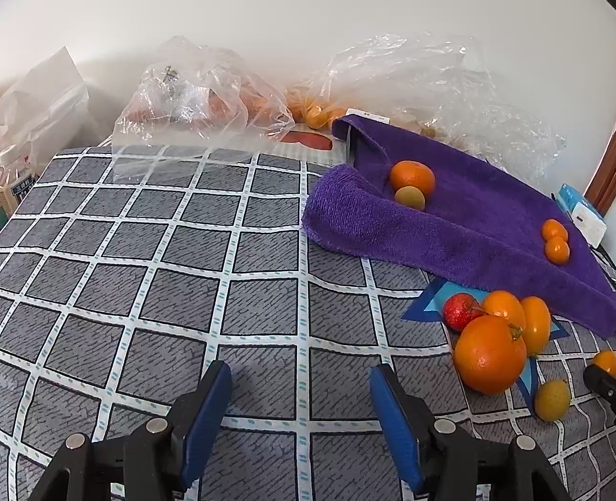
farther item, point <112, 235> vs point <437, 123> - Point <437, 123>.
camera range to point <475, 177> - 0.33 metres.
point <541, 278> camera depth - 0.17 metres.
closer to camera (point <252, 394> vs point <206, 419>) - Point <206, 419>.
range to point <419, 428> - 0.07 metres.
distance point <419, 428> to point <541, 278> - 0.19 metres.
